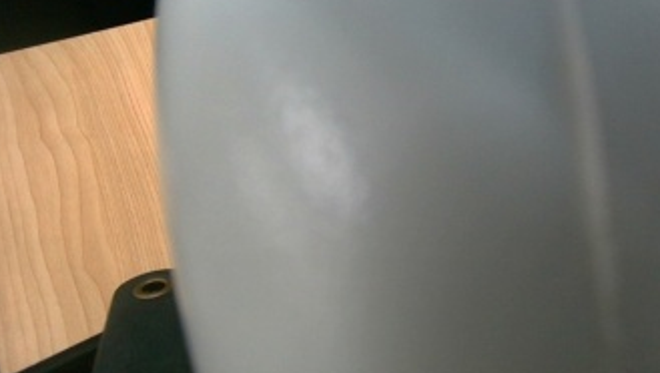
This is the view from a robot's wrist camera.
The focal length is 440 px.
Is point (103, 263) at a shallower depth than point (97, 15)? Yes
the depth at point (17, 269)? 28.8cm
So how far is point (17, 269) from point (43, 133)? 12.1cm
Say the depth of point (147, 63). 40.7cm
